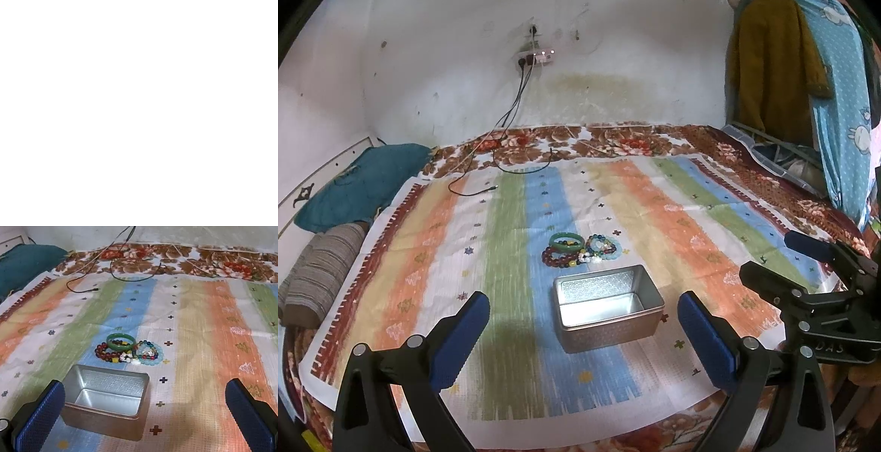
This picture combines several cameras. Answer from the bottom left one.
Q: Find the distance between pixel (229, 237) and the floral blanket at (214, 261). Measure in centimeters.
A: ~21.5 cm
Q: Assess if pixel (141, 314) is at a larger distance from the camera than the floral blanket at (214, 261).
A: no
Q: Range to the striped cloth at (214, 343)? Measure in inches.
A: ~18.2 in
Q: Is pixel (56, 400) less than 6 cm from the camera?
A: no
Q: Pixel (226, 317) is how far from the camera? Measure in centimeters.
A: ~55.6 cm
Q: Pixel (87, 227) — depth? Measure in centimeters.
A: ~106.0 cm
